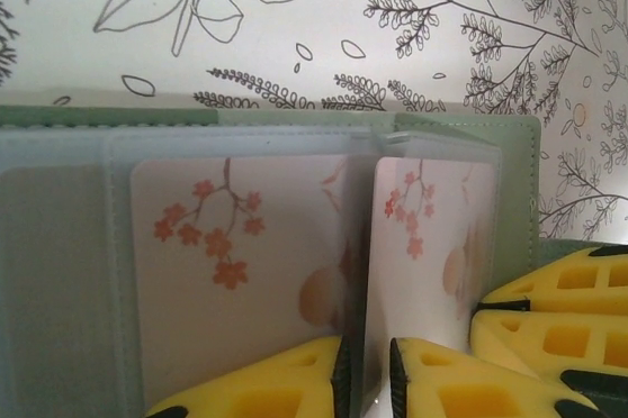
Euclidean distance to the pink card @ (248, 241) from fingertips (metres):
0.038
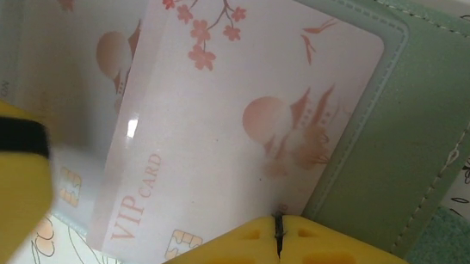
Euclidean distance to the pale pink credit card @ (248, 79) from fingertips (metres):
0.043
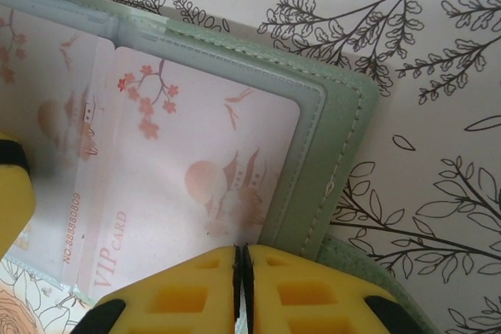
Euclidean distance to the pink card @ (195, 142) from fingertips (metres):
0.036
